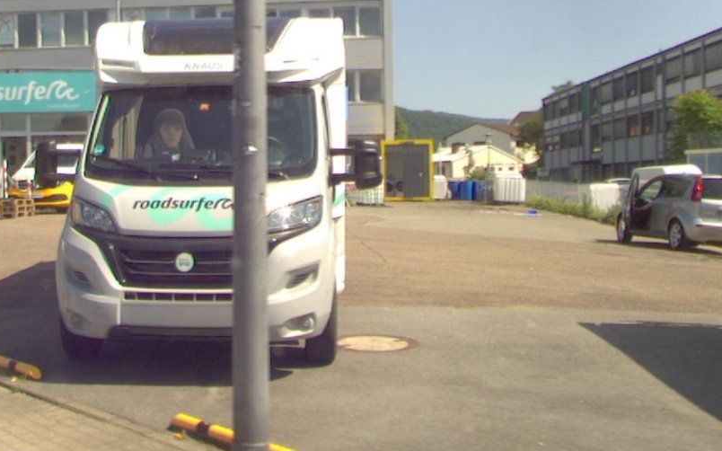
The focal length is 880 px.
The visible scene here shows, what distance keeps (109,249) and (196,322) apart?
2.45 ft

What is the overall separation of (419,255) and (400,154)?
3134cm

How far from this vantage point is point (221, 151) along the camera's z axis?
12285mm

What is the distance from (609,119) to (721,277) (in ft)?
235

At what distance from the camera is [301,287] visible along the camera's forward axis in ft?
19.6

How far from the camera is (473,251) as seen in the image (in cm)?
1626

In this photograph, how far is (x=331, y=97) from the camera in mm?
7788

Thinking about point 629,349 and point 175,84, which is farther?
point 629,349

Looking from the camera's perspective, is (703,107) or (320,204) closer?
(320,204)

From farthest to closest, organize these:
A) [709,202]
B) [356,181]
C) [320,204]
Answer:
[709,202] > [356,181] > [320,204]

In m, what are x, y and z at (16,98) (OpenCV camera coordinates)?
(-11.66, -4.13, 28.38)

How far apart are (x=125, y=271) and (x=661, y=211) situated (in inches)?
616

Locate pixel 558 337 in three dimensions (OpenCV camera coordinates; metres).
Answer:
(1.61, 0.89, 7.91)

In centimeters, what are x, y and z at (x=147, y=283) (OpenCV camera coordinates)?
(-142, 38, 576)

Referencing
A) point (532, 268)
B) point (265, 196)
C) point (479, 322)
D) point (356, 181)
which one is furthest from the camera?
point (532, 268)

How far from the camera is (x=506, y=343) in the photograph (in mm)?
7475

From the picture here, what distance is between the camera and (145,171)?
247 inches

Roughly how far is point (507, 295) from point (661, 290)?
2465 mm

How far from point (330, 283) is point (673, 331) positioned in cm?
378

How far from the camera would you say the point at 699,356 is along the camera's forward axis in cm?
730

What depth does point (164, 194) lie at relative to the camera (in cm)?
600

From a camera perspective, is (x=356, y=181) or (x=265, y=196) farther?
(x=356, y=181)

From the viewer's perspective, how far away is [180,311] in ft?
18.6
